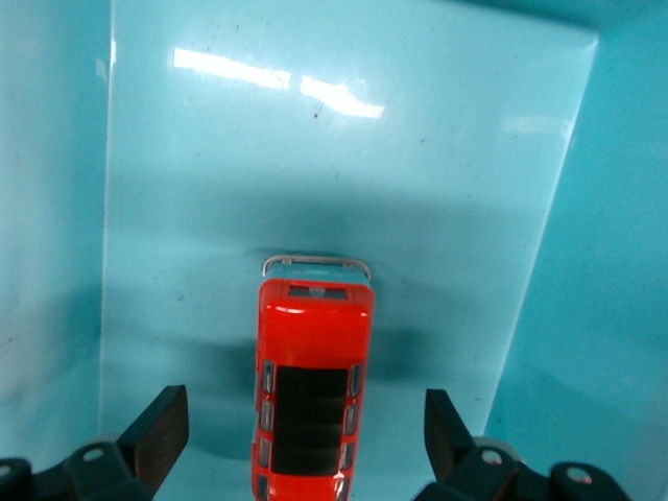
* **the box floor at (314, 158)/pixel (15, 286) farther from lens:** The box floor at (314, 158).
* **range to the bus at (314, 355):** 0.156 meters.
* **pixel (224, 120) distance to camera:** 0.185 meters.
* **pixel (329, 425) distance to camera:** 0.163 meters.
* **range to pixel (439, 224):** 0.204 meters.
